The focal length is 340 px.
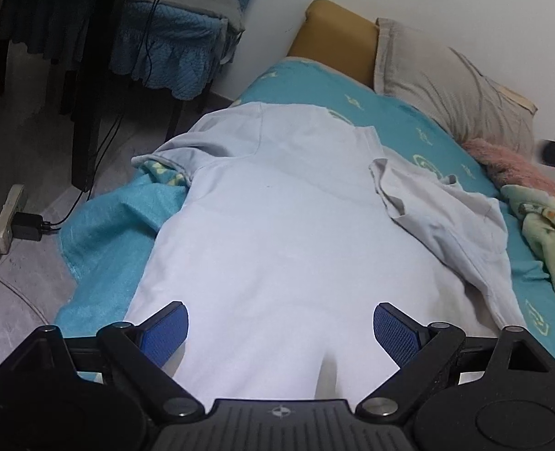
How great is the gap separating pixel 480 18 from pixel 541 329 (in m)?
1.034

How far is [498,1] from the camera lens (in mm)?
811

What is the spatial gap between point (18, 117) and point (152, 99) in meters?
0.470

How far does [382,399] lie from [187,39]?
85.6cm

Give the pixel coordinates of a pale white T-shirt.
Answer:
(279, 227)

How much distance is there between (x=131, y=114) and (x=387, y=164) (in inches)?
35.43

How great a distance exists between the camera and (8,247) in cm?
54.0

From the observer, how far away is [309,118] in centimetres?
42.9

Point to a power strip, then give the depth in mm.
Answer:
[7,222], 526 mm

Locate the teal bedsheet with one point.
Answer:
[416, 122]

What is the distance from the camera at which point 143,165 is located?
32.2cm

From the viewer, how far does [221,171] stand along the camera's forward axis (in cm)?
28.6

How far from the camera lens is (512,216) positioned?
2.307ft

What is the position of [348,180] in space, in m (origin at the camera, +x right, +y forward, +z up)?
(0.080, 0.381, 0.051)

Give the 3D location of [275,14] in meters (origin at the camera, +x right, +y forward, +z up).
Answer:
(-0.007, 1.009, 0.718)

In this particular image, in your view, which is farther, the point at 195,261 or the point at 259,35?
the point at 259,35

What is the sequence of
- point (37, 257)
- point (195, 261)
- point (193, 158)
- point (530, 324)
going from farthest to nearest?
point (37, 257)
point (530, 324)
point (193, 158)
point (195, 261)

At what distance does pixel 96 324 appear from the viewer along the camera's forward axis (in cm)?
18.7

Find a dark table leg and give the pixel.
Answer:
[96, 90]

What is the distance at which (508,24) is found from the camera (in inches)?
33.46

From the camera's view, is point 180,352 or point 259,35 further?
point 259,35
